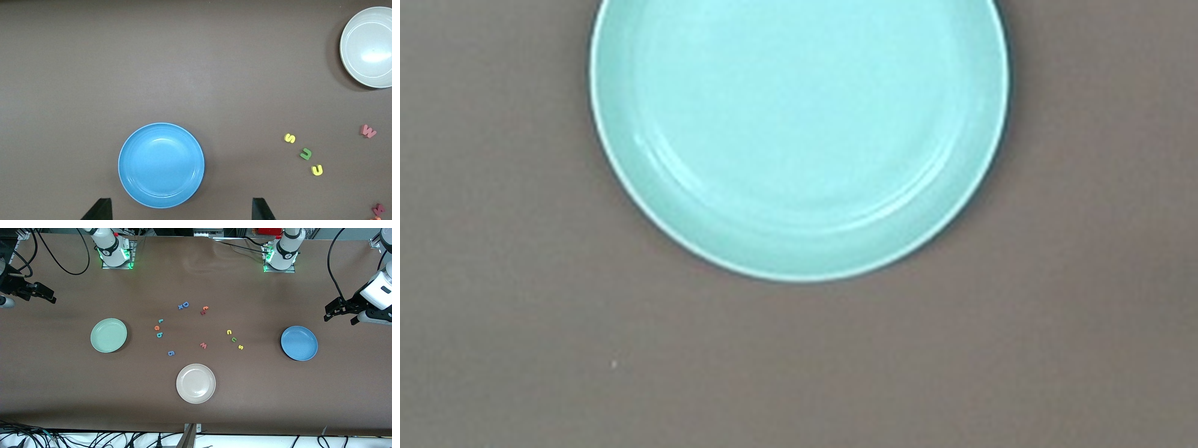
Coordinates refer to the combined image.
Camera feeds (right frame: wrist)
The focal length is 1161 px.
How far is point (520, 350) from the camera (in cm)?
60.1
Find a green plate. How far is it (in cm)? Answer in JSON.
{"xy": [801, 79], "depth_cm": 56.9}
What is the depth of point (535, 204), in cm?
58.8
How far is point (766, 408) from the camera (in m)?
0.605
